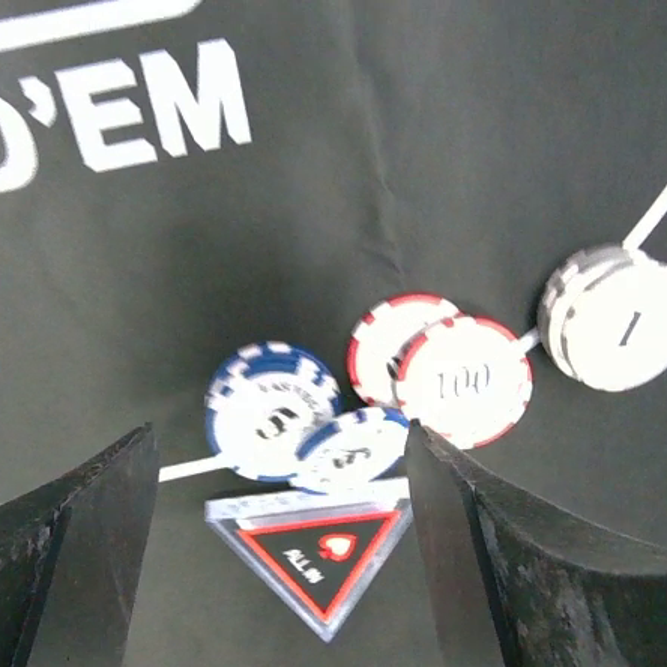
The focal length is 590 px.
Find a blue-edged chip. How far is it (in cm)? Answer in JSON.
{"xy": [356, 446], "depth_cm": 18.0}
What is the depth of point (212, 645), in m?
0.22
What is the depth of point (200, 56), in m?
0.14
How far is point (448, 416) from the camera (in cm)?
18.1
